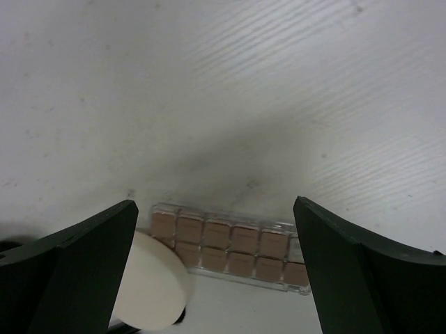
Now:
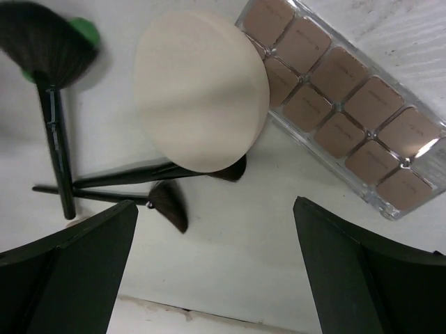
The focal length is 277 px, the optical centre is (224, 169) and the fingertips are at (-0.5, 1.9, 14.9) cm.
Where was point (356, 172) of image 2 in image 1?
[265, 278]
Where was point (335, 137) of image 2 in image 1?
[239, 265]
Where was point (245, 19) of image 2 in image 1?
[152, 229]
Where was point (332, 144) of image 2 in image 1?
[241, 270]
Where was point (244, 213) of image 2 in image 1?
out of view
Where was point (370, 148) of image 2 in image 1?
[262, 261]
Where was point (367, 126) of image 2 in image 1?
[251, 252]
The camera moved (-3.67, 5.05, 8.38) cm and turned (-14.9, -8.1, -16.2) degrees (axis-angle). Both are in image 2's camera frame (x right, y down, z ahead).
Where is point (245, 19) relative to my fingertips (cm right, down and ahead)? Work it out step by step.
In image 1: (152, 229)
Lens distortion: small
With the camera's turn undone = (152, 229) rotated by (14.9, 8.1, 16.2) degrees = (190, 140)
Shift in y = 140 - 19 = 121 px
Pixels from centre = 140 - 169 = -29 px
Depth = (focal length * move down - pixels from centre * move ahead) / shift = (277 * 5.05 - (-29) * 8.38) / 121 = (1398.85 - (-243.02)) / 121 = 1641.87 / 121 = 13.6 cm
Right of the camera = (x - centre x) * depth / focal length = (245 - 224) * 13.6 / 277 = 1.0 cm
Down from the camera = (y - centre y) * depth / focal length = (19 - 169) * 13.6 / 277 = -7.4 cm
Offset = (right, down, depth) - fingertips = (1.0, -7.4, 13.6) - (-0.5, 1.9, 14.9) = (1.5, -9.3, -1.3) cm
Would the fingertips close on that exact spot? no
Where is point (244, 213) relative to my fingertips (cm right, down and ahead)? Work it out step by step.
In image 1: out of view, so can't triangulate
Estimated depth: about 19.8 cm
Right of the camera = (x - centre x) * depth / focal length = (244 - 224) * 19.8 / 277 = 1.4 cm
Down from the camera = (y - centre y) * depth / focal length = (213 - 169) * 19.8 / 277 = 3.1 cm
Offset = (right, down, depth) - fingertips = (1.4, 3.1, 19.8) - (-0.5, 1.9, 14.9) = (1.9, 1.2, 4.9) cm
Would the fingertips close on that exact spot? no
